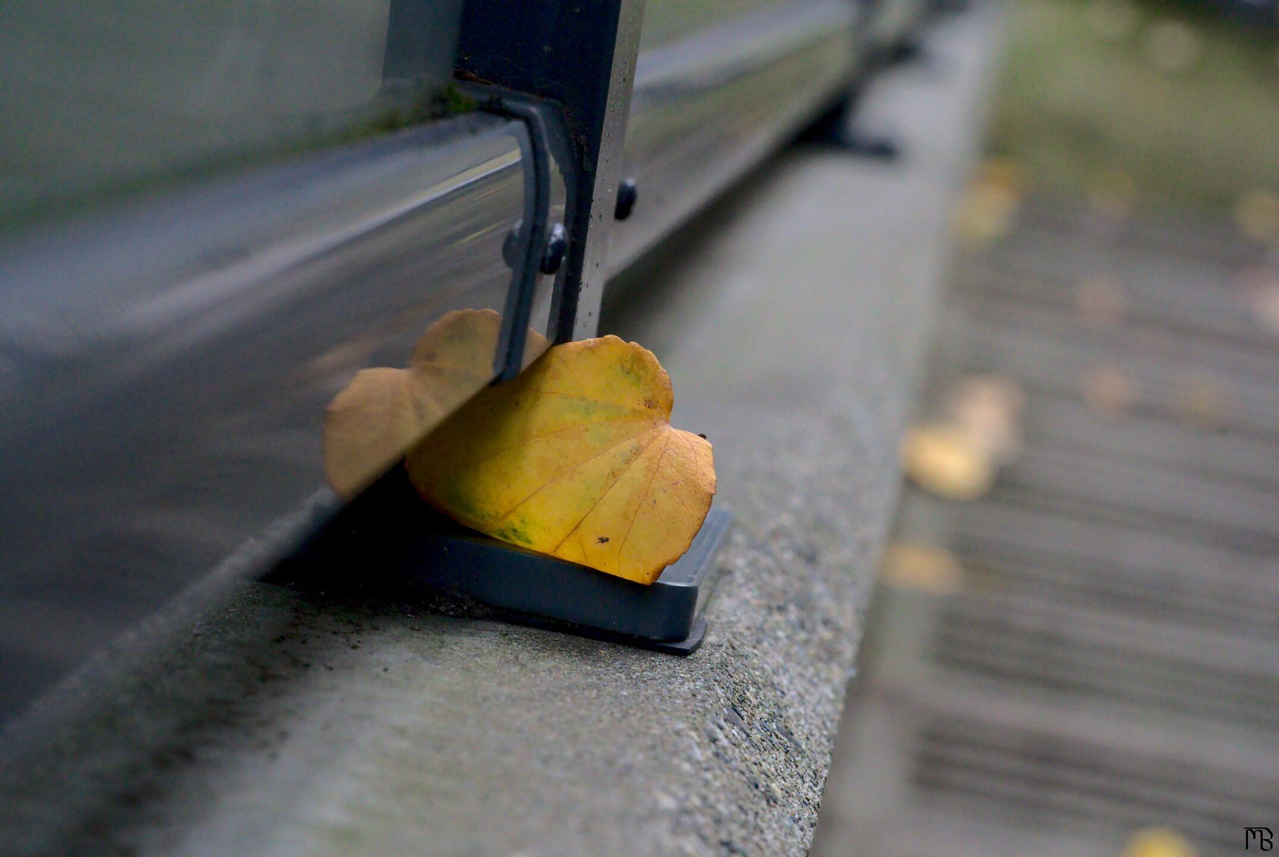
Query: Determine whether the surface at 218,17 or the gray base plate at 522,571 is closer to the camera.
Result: The nearer one is the surface at 218,17.
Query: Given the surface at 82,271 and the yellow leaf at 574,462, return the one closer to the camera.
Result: Going with the surface at 82,271.
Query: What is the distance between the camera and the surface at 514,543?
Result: Close to 37.8 centimetres.
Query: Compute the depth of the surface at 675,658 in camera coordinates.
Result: It's about 38.1 centimetres away.
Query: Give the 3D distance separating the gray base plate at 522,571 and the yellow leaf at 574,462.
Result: I get 2.6 centimetres.
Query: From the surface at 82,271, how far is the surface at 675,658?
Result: Close to 17.0 centimetres.
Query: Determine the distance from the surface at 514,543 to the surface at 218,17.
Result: 13.5 centimetres
